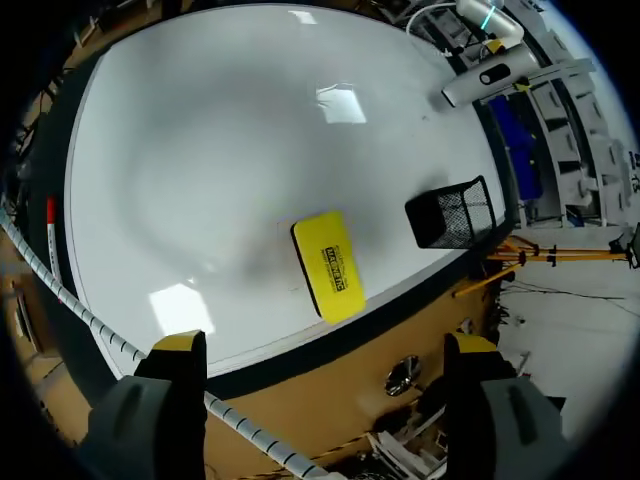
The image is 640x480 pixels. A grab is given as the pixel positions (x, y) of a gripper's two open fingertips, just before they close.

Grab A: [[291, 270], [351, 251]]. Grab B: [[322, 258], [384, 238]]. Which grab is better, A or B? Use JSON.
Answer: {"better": "A", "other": "finger_hits_object"}

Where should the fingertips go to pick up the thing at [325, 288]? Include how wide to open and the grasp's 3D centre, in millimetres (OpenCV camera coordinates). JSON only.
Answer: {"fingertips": [[287, 278], [355, 245]], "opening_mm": 84, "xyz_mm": [-2, 18, 222]}

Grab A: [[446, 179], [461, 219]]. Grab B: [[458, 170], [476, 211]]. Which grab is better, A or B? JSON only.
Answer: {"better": "A", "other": "finger_hits_object"}

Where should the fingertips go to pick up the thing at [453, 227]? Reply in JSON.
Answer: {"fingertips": [[440, 186], [457, 254]]}

